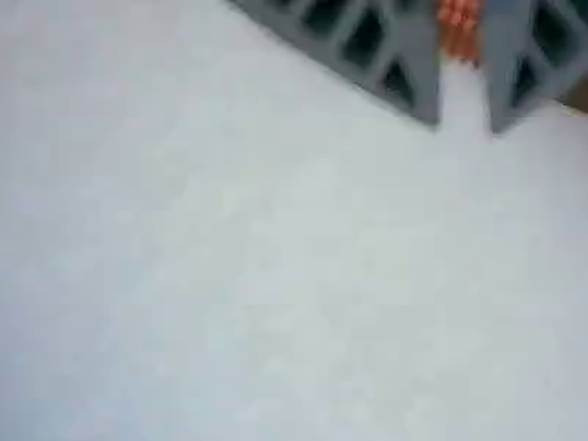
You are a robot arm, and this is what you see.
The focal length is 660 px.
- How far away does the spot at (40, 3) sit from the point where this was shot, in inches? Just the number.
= 9.2
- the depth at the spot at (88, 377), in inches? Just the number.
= 6.7
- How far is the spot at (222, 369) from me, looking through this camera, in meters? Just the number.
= 0.171
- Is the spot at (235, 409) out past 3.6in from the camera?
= Yep.
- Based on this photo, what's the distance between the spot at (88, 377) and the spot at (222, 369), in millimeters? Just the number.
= 35
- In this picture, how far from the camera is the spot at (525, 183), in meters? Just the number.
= 0.199
